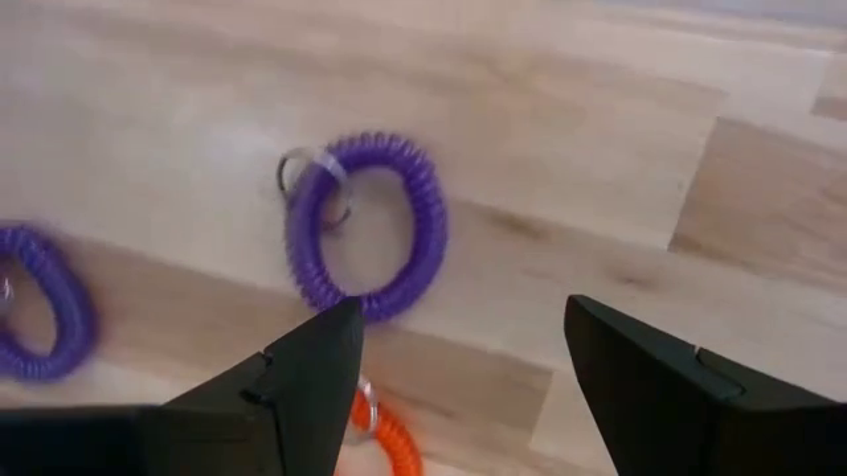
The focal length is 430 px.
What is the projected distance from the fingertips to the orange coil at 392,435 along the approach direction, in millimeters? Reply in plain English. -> The along-axis distance from the fingertips to the orange coil at 392,435 works out to 14 mm.
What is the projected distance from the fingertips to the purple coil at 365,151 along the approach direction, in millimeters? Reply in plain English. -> The along-axis distance from the fingertips to the purple coil at 365,151 works out to 33 mm.
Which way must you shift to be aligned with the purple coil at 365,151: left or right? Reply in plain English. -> From the hand's current position, the purple coil at 365,151 is to the left.
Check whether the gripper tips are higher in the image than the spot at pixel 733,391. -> Yes.
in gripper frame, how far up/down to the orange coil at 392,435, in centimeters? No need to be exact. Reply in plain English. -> The up/down move of the end effector in its own frame that lines it up with the orange coil at 392,435 is 6 cm down.
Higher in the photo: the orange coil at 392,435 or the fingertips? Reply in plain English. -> The fingertips are higher in the photo.
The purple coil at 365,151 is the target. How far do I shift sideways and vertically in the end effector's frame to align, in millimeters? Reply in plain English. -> To center the purple coil at 365,151 on the tool axis, the gripper moves 29 mm to the left and 36 mm up.
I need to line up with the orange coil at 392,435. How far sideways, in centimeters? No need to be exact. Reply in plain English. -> The lateral shift required before the jaws line up with the orange coil at 392,435 is 2 cm to the left.
